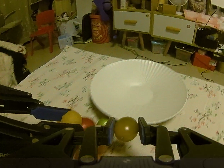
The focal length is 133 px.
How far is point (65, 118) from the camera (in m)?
0.147
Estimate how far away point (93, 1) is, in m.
1.103
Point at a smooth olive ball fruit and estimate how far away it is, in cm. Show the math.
Position in the image: (126, 129)
Opposite edges: (126, 116), (126, 142)
Size in pixels = 142 - 116 = 26 px
True size ≈ 2.8 cm
Depth = focal length · true size / size in pixels = 133 · 2.8 / 26 = 14.3 cm
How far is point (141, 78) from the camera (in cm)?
34.2
